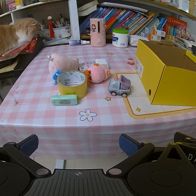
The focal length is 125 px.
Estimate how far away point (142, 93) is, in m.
0.325
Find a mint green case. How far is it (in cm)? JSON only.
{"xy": [64, 100], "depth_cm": 30.0}
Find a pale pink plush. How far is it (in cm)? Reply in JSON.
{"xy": [62, 62], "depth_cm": 36.3}
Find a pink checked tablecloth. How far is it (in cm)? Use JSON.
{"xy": [45, 117], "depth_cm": 29.0}
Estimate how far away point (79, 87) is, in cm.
30.5
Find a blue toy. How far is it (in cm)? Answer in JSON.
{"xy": [56, 76], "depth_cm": 35.2}
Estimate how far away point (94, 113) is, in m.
0.285
